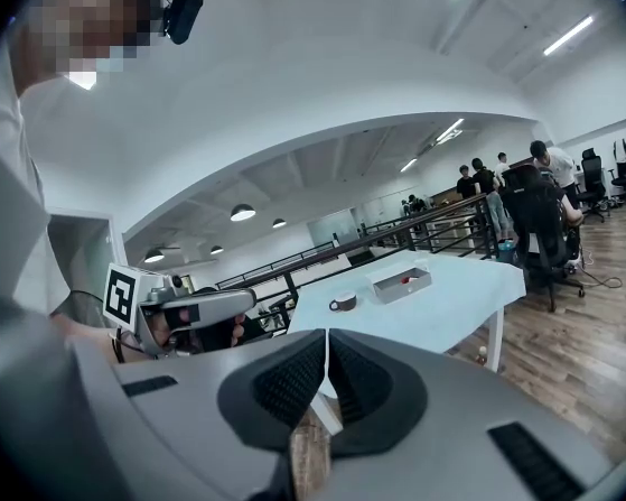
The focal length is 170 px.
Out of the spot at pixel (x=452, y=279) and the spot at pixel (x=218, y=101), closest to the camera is the spot at pixel (x=452, y=279).
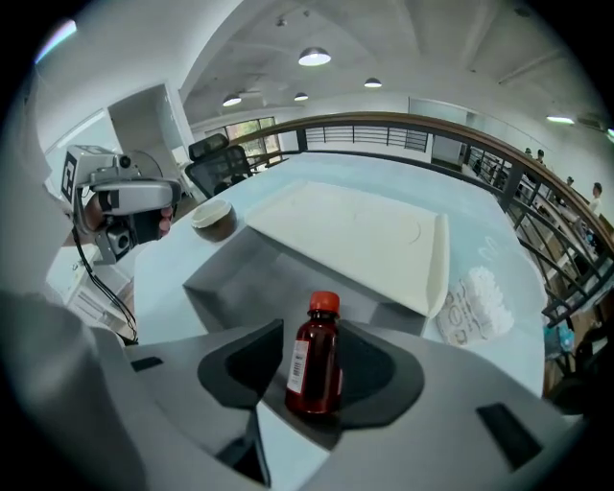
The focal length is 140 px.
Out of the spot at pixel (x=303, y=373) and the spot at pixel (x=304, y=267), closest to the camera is the spot at pixel (x=303, y=373).
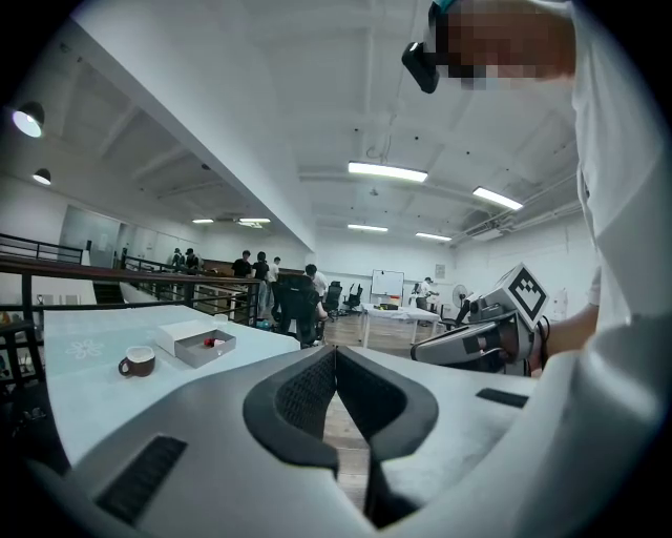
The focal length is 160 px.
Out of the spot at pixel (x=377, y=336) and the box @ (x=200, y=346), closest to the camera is the box @ (x=200, y=346).
